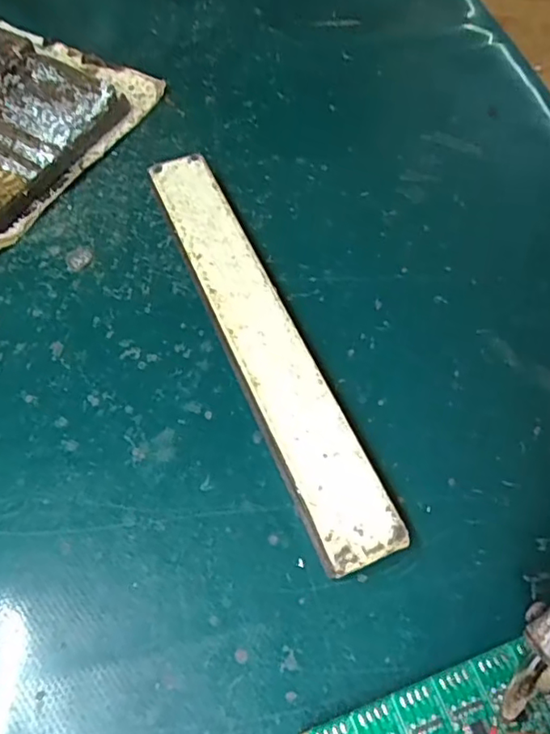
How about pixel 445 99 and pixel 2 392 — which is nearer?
pixel 2 392

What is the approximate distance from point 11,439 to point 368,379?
14.2 centimetres

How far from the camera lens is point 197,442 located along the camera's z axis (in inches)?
9.10

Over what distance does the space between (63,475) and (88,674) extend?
6.9 centimetres

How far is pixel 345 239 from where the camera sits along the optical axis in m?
0.284

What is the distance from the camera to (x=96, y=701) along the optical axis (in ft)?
0.612

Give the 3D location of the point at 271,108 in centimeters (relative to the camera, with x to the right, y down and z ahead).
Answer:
(-0.2, -14.2, 33.1)

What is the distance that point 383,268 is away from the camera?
10.81 inches

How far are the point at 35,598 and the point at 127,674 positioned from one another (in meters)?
0.040

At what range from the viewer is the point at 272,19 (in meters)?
0.370

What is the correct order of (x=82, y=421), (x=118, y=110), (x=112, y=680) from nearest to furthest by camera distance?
(x=112, y=680), (x=82, y=421), (x=118, y=110)

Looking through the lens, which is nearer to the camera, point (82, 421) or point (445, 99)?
point (82, 421)

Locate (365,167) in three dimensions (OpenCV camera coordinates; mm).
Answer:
(46, -101, 307)

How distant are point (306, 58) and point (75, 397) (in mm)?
243

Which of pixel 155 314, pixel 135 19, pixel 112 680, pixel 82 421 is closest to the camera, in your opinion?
pixel 112 680

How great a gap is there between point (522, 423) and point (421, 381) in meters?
0.041

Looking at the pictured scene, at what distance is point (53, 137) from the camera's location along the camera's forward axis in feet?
0.978

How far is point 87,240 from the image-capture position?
28.2cm

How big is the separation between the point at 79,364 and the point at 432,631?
0.546 feet

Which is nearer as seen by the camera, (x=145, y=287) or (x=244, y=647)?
(x=244, y=647)

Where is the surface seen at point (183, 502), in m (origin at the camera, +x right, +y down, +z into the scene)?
(-0.033, 0.049, 0.218)

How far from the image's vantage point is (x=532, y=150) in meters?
0.314

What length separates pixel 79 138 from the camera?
301 millimetres
